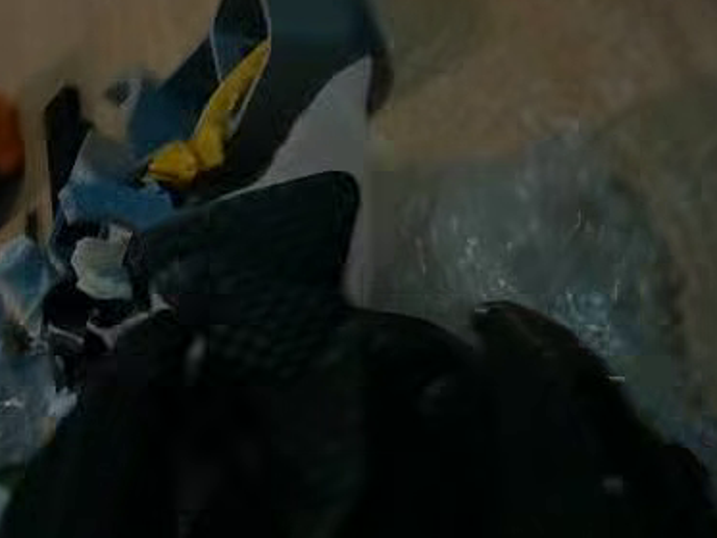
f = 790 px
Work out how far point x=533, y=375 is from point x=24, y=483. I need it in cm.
5cm.

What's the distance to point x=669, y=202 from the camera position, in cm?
17cm.

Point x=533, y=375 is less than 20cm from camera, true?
Yes.

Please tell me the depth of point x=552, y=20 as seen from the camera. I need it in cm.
19cm.

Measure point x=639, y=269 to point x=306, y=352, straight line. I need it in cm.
10cm.

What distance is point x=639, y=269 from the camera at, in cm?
17cm.

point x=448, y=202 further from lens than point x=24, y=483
Yes.

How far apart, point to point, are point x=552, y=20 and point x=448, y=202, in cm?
5cm.

